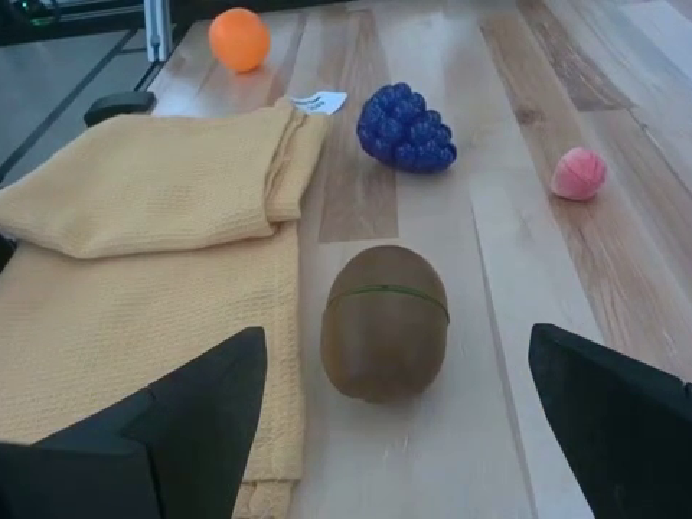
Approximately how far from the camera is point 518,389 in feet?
0.628

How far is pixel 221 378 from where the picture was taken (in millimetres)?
79

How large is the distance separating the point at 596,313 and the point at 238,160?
0.217 meters

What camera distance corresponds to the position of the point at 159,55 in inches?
19.44

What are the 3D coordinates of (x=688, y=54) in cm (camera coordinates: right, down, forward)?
(27.0, -16.2, 36.4)

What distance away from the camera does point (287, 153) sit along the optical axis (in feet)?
0.956

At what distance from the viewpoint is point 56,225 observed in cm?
27.4

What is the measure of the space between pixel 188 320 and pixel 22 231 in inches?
4.76

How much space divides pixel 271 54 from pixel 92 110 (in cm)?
17.4

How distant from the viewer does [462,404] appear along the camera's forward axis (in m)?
0.191

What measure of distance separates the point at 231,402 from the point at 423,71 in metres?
0.379

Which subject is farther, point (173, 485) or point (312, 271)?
point (312, 271)

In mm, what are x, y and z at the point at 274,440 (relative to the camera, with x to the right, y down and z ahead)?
(-28, 70, 181)

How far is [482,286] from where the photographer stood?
0.232 metres

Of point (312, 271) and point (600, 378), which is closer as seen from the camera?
point (600, 378)

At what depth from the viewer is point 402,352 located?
0.171 metres

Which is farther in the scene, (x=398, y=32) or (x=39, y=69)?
(x=39, y=69)
